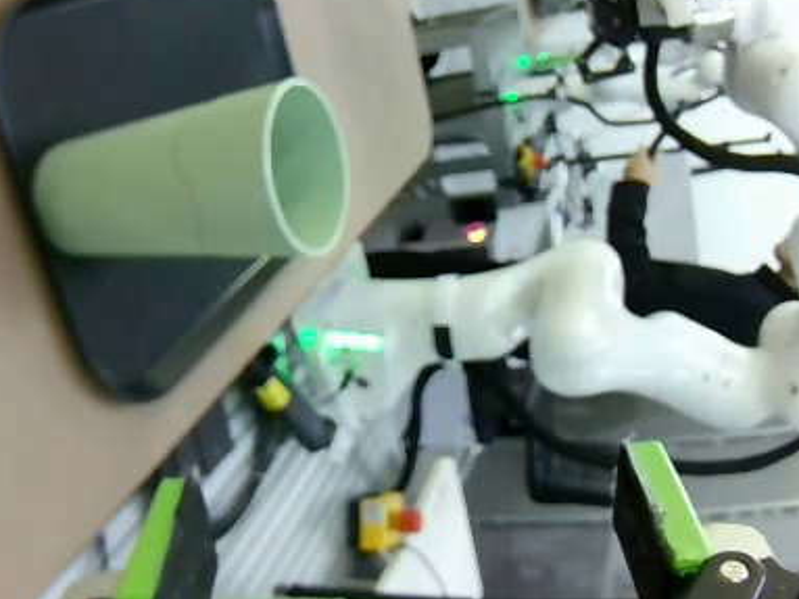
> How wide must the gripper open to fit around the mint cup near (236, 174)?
2.9 in
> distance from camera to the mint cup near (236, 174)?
13.0 in
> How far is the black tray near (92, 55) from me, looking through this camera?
17.8 in
